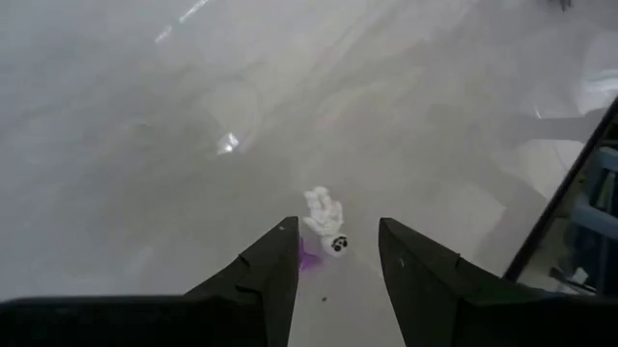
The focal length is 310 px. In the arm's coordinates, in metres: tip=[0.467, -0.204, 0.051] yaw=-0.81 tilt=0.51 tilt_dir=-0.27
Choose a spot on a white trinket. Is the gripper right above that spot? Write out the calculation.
White trinket: at (324, 214)
Where the gripper would land: (288, 206)
Error right in the image ~ 0.020 m
Error up in the image ~ -0.005 m
Image right, in the arm's axes = (cos(yaw), sin(yaw)) = (cos(-0.81), sin(-0.81)) = (0.689, -0.724)
Image up, in the arm's axes = (-sin(yaw), cos(yaw)) = (0.724, 0.689)
Move = error right * image right + error up * image up = 0.020 * (0.689, -0.724) + (-0.005) * (0.724, 0.689) = (0.010, -0.018) m
Target = tip + move = (0.467, -0.204) + (0.010, -0.018) = (0.477, -0.222) m
Distance to move = sqrt(0.010**2 + (-0.018)**2) = 0.021 m
Lined up (within 0.02 m)? 0.021 >= 0.02, so no
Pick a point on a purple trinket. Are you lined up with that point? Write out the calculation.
Purple trinket: at (308, 255)
Where the gripper would land: (288, 206)
Error right in the image ~ 0.011 m
Error up in the image ~ -0.027 m
Image right, in the arm's axes = (cos(yaw), sin(yaw)) = (cos(-0.81), sin(-0.81)) = (0.689, -0.724)
Image up, in the arm's axes = (-sin(yaw), cos(yaw)) = (0.724, 0.689)
Move = error right * image right + error up * image up = 0.011 * (0.689, -0.724) + (-0.027) * (0.724, 0.689) = (-0.012, -0.027) m
Target = tip + move = (0.467, -0.204) + (-0.012, -0.027) = (0.455, -0.231) m
Distance to move = sqrt((-0.012)**2 + (-0.027)**2) = 0.030 m
Lined up (within 0.02 m)? 0.030 >= 0.02, so no
